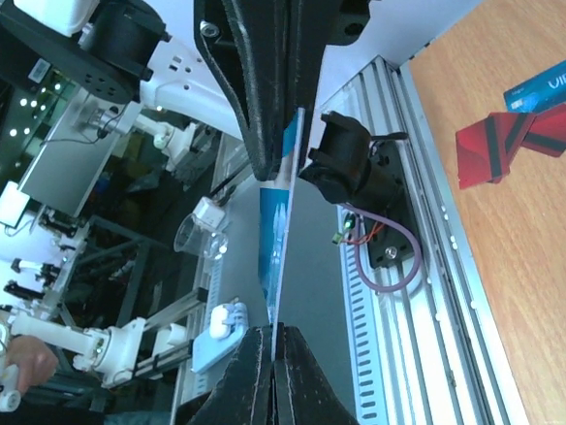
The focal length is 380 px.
| the surface at (x=462, y=230) depth (cm) | 41.8 |
| the surface at (x=51, y=287) vs the surface at (x=439, y=271) depth delta (cm) | 254.5 |
| the surface at (x=115, y=206) vs the surface at (x=459, y=149) nearer | surface at (x=459, y=149) |
